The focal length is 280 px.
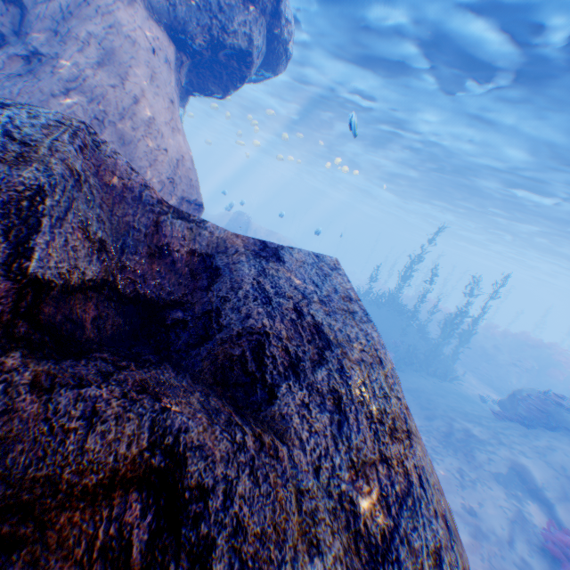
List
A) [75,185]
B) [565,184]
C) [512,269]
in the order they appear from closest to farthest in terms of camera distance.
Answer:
[75,185]
[565,184]
[512,269]

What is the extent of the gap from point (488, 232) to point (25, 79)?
1592 inches

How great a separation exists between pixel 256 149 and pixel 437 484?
52.6 m

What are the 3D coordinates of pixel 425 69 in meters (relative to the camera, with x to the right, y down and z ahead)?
(5.51, -8.48, 11.20)

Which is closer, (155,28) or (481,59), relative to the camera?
(155,28)

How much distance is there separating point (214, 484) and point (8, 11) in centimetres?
849

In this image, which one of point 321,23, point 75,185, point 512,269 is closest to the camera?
point 75,185

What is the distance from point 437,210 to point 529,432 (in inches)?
1130

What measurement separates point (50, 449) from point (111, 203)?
1.87 metres

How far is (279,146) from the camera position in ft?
125

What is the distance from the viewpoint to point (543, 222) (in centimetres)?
2220

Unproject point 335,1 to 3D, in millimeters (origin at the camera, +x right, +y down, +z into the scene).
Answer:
(1739, -9805, 9852)

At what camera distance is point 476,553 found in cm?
713

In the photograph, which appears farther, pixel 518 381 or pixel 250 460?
pixel 518 381

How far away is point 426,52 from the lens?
33.8 ft

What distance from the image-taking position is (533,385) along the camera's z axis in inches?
814

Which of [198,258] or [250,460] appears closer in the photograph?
[250,460]

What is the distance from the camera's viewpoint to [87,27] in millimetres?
5203

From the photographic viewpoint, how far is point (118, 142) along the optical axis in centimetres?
541

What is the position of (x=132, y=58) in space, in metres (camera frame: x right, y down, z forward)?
(-3.01, -4.47, 5.62)

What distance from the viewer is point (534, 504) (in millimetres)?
8547

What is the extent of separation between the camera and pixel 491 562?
6980 mm

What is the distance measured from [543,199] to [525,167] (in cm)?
459
